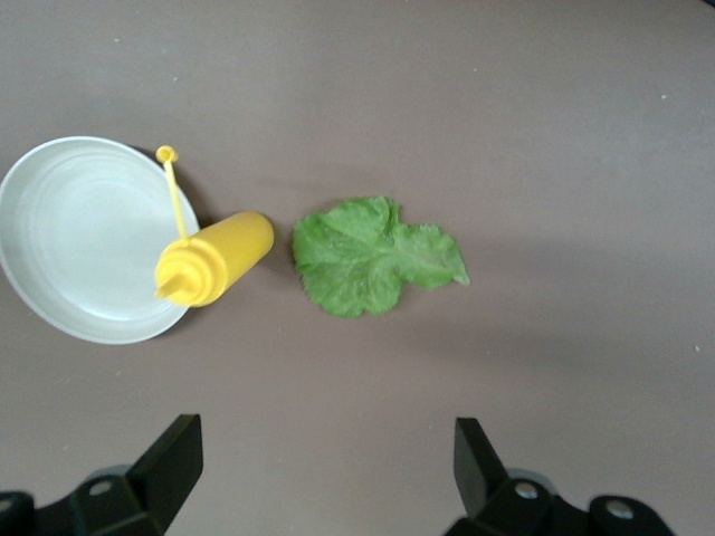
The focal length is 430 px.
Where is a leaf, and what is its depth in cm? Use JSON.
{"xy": [355, 256], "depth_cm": 40.8}
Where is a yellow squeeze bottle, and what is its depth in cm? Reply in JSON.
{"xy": [199, 265], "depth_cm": 27.4}
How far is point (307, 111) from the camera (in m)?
0.389
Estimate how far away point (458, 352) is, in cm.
44.5
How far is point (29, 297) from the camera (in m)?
0.419
